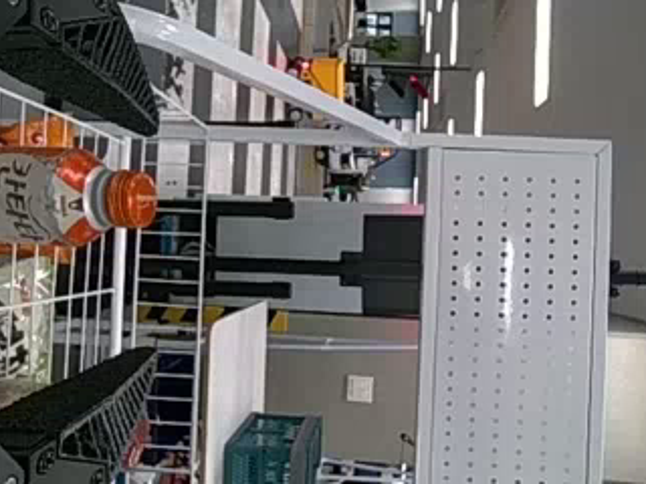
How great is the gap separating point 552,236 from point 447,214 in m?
0.111

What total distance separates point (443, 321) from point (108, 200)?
33.7 cm

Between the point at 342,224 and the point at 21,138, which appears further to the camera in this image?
the point at 342,224

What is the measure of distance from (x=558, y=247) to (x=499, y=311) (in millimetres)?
91

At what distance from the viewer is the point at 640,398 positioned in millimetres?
1928

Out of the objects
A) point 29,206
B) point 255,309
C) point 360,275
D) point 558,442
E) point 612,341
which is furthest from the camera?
point 612,341

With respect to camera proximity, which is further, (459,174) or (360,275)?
(360,275)

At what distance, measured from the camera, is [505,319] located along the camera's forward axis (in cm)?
45.3

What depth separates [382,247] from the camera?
4.739 ft

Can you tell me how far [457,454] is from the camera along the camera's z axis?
0.456 meters

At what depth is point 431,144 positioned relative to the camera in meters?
0.464

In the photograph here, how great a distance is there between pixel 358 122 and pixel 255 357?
1.268 m

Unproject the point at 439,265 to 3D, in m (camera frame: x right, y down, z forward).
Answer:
(0.122, 0.025, 0.460)

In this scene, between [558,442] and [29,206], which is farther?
[558,442]

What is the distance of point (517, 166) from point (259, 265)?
102.7 centimetres

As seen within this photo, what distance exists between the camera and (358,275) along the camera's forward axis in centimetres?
136.5

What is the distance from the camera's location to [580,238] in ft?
1.470

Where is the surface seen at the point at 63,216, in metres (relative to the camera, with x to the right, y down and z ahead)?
(-0.160, -0.016, 0.271)

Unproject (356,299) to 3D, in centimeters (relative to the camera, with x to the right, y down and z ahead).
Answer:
(16.6, 28.8, 219.0)

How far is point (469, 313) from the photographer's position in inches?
17.95

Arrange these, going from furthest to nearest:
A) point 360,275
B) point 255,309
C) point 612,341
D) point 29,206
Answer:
point 612,341 → point 255,309 → point 360,275 → point 29,206

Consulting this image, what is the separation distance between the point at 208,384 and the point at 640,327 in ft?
6.706

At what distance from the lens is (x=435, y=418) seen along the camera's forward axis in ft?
1.501
